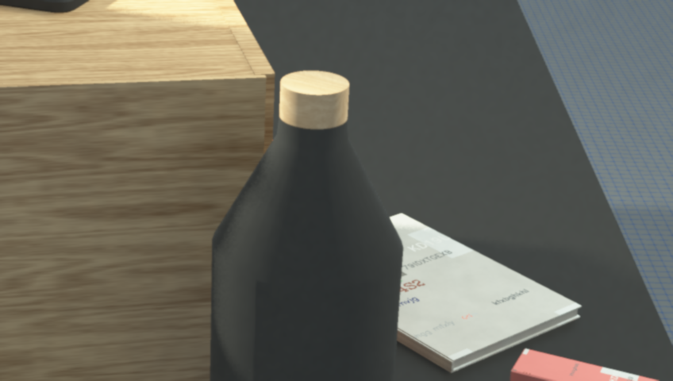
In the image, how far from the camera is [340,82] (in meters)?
0.668

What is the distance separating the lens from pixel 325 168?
2.178 feet

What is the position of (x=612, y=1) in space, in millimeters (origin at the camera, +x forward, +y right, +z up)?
(4237, 767, 526)

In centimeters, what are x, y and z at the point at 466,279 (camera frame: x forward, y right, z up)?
(116.1, 9.9, -6.7)

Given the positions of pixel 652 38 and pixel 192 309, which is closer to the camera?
pixel 192 309

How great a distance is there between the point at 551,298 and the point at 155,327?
16.72 inches

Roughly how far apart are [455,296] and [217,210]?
38.9cm

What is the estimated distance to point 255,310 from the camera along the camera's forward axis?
26.40 inches

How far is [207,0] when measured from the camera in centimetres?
86.8

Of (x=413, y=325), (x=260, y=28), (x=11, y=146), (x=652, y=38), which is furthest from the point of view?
(x=652, y=38)

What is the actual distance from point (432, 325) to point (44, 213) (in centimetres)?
40.5

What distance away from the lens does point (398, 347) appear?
1.081 m

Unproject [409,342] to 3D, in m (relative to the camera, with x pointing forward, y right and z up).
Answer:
(1.079, 0.051, -0.108)

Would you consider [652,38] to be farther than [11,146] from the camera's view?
Yes

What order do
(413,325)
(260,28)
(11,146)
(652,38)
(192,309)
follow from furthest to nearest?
(652,38), (260,28), (413,325), (192,309), (11,146)

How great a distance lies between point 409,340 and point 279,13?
2.528ft

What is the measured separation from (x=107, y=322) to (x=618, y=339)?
0.453 m

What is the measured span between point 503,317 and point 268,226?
0.473 metres

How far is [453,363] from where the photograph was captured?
1050 mm

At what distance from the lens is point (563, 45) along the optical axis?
3.859 meters

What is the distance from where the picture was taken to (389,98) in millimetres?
1535

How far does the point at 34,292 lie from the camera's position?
2.545 ft

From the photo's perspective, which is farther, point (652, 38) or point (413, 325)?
point (652, 38)
